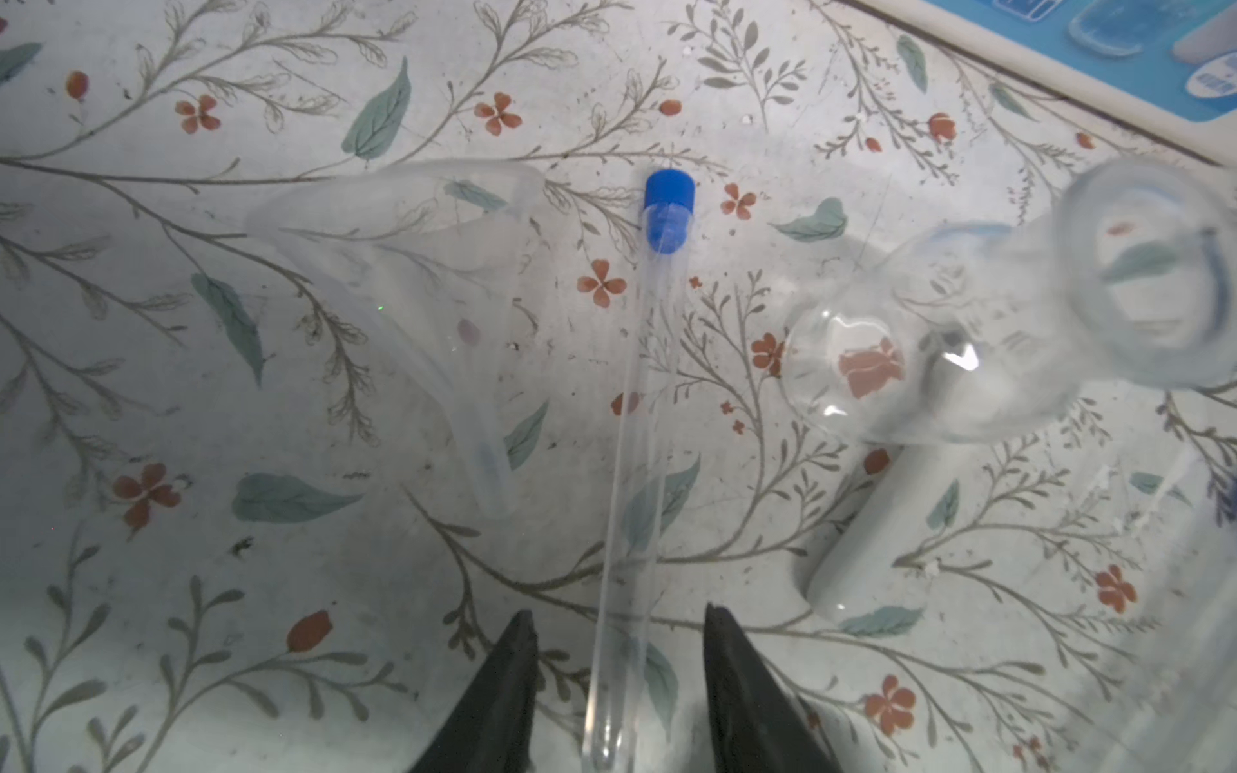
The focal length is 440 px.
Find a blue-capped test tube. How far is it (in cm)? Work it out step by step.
Position in the image: (633, 529)
Edge pixels: (615, 469), (665, 475)
Size in pixels = sqrt((665 - 615)**2 + (475 - 469)**2) = 50 px
True size ~ 1.5 cm
Distance from the camera = focal length * true size / size in pixels = 440 * 1.5 / 50 = 13.2 cm
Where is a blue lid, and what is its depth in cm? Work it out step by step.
Position in the image: (672, 186)
Edge pixels: (646, 187), (694, 191)
Size in pixels = sqrt((694 - 646)**2 + (191 - 187)**2) = 48 px
True size ~ 1.4 cm
Distance from the camera = focal length * true size / size in pixels = 440 * 1.4 / 48 = 12.8 cm
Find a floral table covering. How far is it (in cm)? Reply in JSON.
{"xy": [264, 589], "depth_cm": 11.3}
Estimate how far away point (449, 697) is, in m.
0.12
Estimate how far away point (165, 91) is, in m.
0.13
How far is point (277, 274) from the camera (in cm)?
12.5
